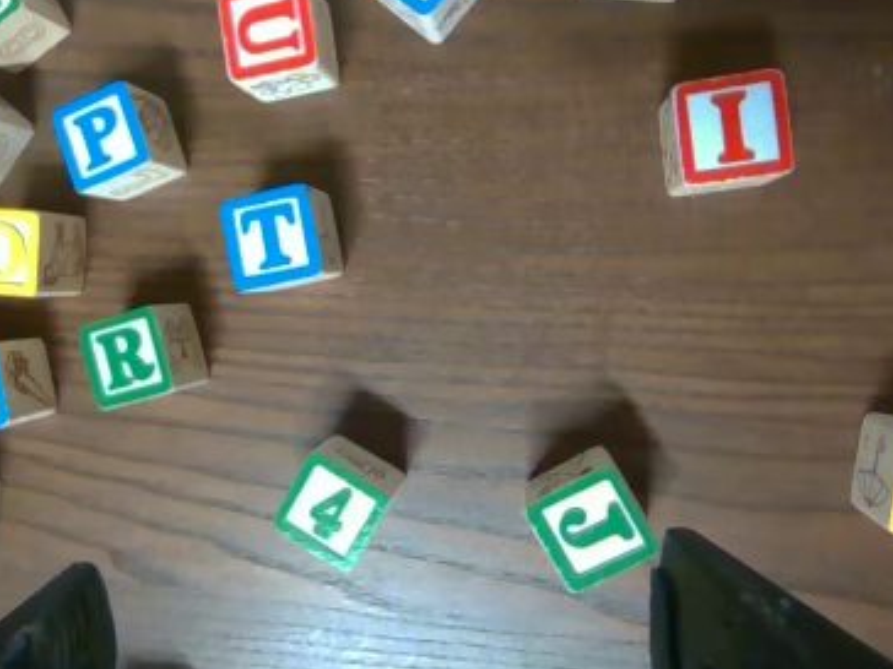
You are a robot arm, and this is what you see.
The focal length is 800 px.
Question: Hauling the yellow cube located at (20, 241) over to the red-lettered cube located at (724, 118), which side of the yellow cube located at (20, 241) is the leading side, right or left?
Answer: Right.

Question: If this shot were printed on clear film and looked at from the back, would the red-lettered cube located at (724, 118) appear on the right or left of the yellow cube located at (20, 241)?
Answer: Left.

